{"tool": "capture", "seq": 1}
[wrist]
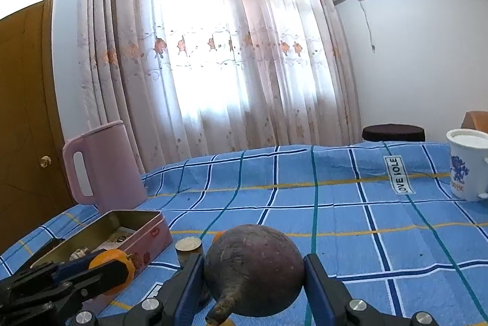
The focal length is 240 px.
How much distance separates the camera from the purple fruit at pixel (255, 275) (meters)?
~0.094 m
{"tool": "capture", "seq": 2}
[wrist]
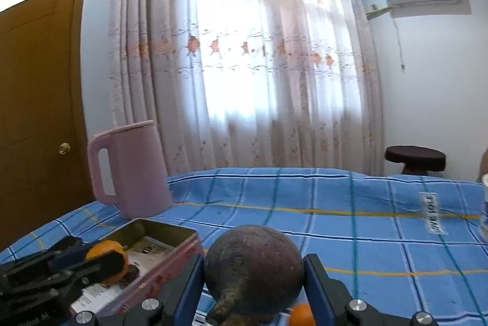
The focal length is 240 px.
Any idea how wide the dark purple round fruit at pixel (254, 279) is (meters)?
~0.046 m
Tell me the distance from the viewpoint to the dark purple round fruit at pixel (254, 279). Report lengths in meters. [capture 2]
~0.093 m
